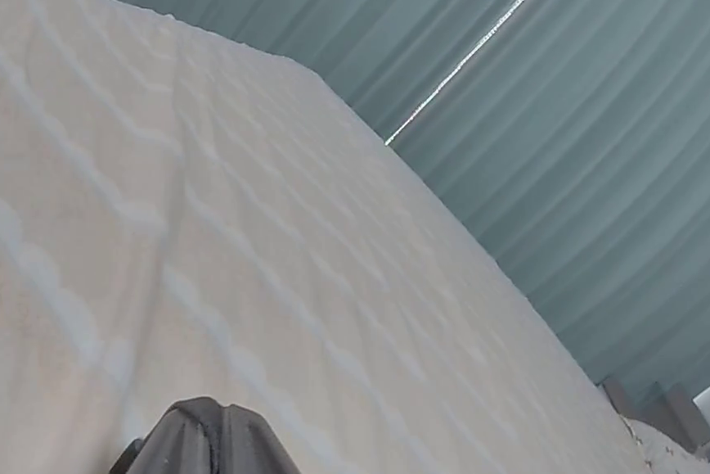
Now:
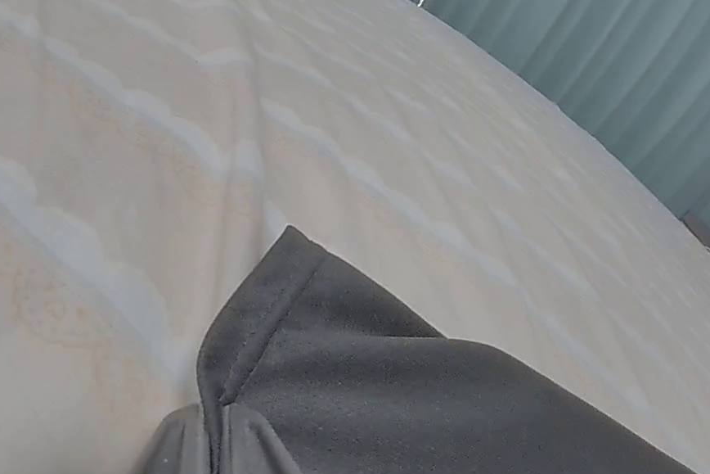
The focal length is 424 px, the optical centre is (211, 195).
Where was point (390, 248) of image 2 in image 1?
hidden
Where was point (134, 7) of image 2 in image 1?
[76, 128]
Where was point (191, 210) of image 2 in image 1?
[43, 406]
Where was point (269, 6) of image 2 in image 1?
[222, 139]
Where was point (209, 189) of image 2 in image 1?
[70, 382]
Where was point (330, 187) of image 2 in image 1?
[205, 384]
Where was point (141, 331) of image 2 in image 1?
out of view
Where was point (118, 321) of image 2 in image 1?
out of view
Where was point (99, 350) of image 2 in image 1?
out of view
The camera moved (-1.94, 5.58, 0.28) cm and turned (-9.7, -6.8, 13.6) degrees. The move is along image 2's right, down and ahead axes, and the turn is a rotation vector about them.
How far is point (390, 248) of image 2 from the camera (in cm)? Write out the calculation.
Match in image 1: hidden, so can't triangulate
Depth ≈ 18.2 cm
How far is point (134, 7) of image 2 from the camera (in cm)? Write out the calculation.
Match in image 1: (76, 128)
Lens distortion: too large to triangulate
Depth ≈ 27.5 cm
